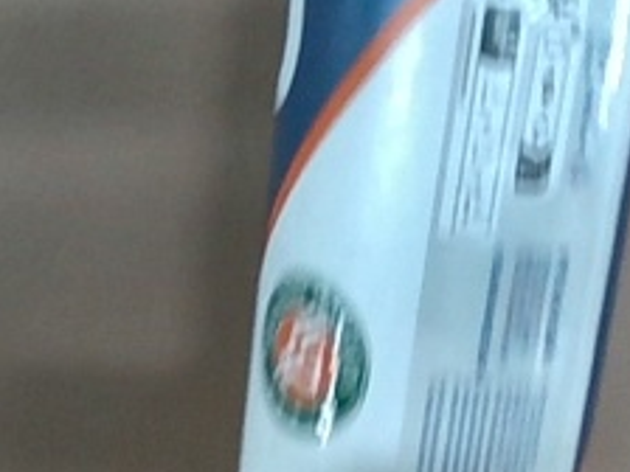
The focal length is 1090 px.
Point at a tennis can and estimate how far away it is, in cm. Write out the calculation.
Position in the image: (454, 408)
Edges: (250, 331), (597, 389)
Apparent span = √((597 - 250)² + (389 - 331)²) = 352 px
True span ≈ 6.7 cm
Depth = focal length × true span / apparent span = 1090 × 6.7 / 352 = 20.7 cm
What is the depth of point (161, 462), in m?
0.279
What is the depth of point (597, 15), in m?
0.183
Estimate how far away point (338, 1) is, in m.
0.185
